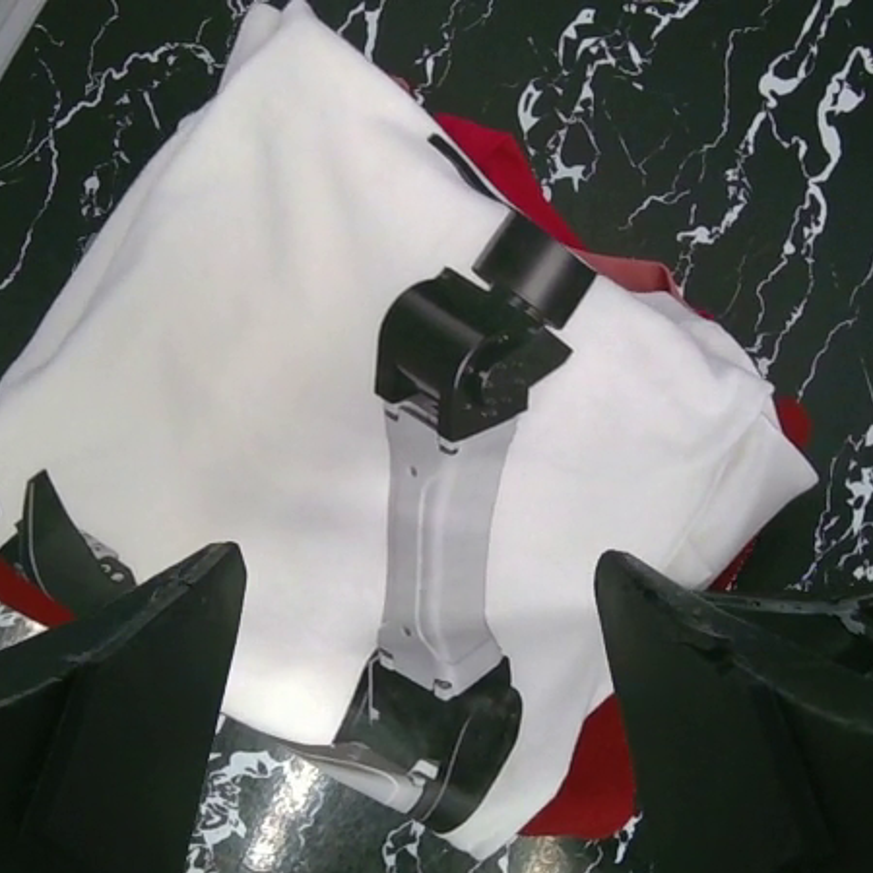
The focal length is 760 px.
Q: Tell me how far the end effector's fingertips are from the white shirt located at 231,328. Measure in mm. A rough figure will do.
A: Approx. 131 millimetres.
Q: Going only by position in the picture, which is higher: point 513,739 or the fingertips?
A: The fingertips.
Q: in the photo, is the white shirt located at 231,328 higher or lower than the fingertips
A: Higher.
